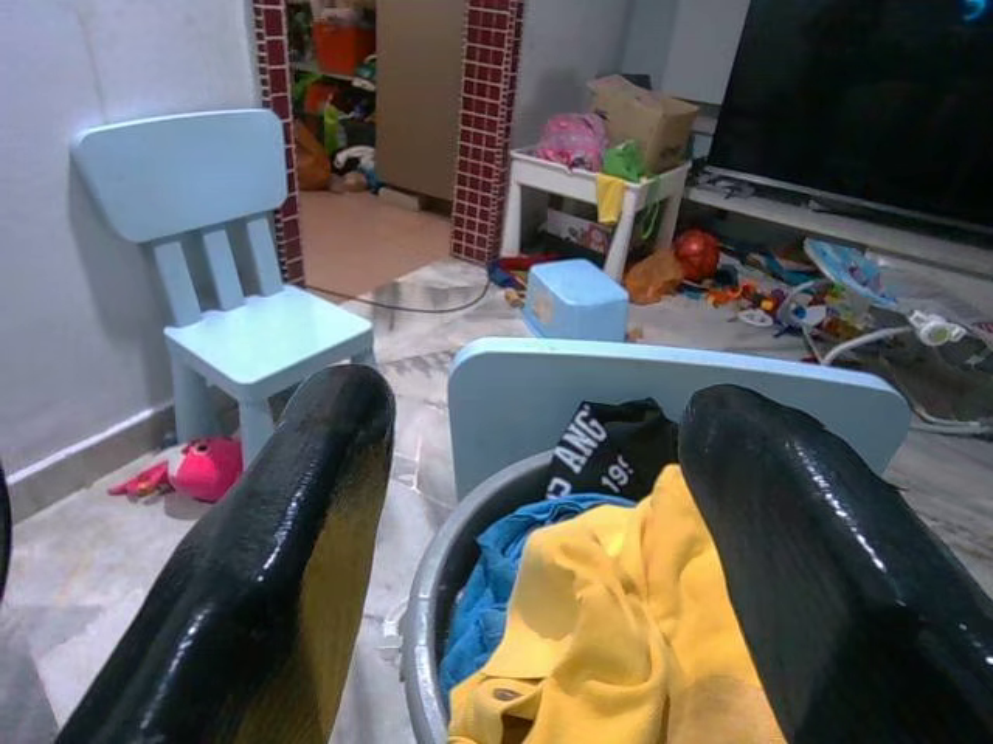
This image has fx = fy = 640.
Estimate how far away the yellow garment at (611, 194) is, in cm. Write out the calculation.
Physical size ≈ 13.4 cm
Opposite edges: (611, 177), (611, 223)
Apparent size = 223 − 177 = 46 px
Distance = focal length × physical size / apparent size = 640 × 13.4 / 46 = 186.4 cm
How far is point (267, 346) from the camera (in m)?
1.116
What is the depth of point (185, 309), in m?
1.151
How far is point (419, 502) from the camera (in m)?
1.212
